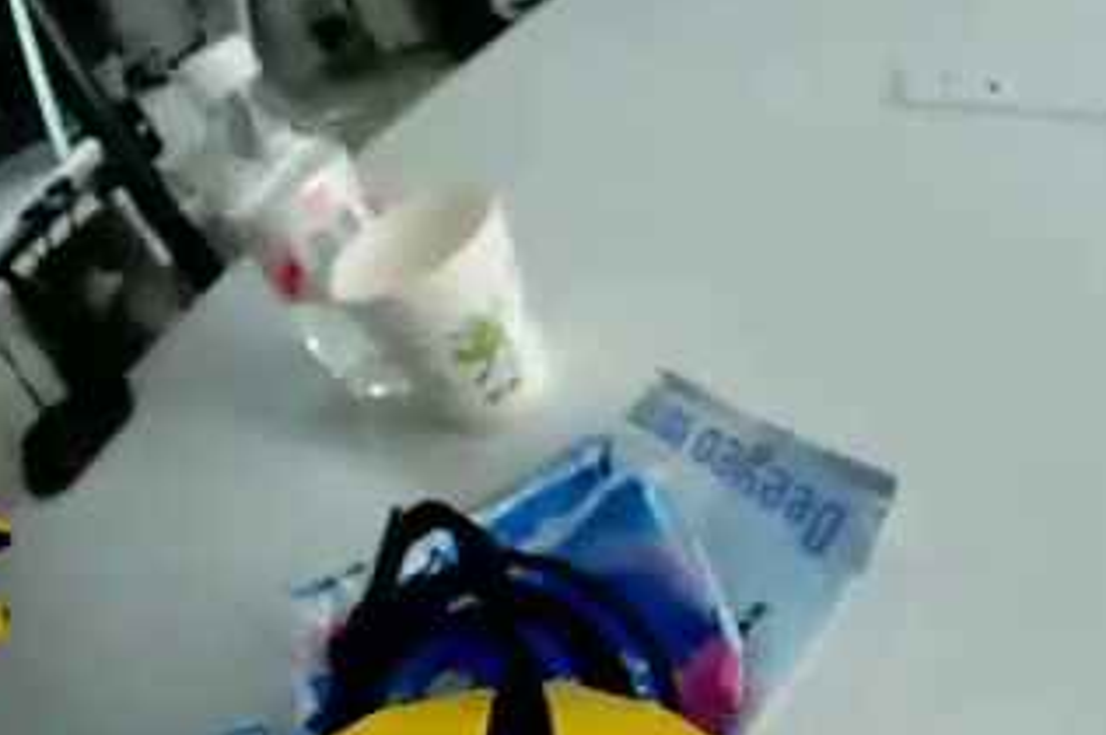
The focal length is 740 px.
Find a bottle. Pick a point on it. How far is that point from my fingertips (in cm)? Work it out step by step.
Where the fingertips would meet: pixel (554, 660), depth ≈ 12.8 cm
Bottle: pixel (285, 187), depth ≈ 28.3 cm
Forward = object depth - fingertip depth = 28.3 - 12.8 = 15.5 cm
Right of the fingertips ≈ -9.4 cm
Down from the fingertips ≈ -12.4 cm
Distance = √(forward² + right² + down²) = √(15.5² + (-9.4)² + (-12.4)²) = 22.0 cm
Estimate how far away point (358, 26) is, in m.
3.92
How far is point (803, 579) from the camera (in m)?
0.19
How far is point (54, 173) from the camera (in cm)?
41.4
